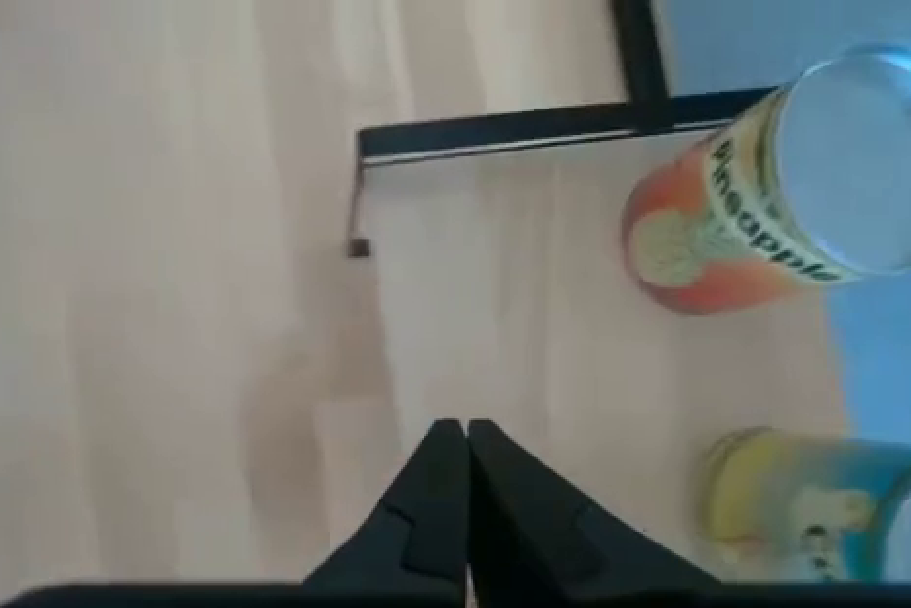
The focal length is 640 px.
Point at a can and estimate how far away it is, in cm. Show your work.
Pixel: (837, 188)
Endpoints: (788, 86), (832, 283)
Apparent span = √((832 − 788)² + (283 − 86)²) = 202 px
True span ≈ 5.9 cm
Distance = focal length × true span ÷ apparent span = 640 × 5.9 ÷ 202 = 18.7 cm
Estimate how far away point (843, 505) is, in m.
0.190
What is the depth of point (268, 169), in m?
0.407
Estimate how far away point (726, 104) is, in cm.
24.3
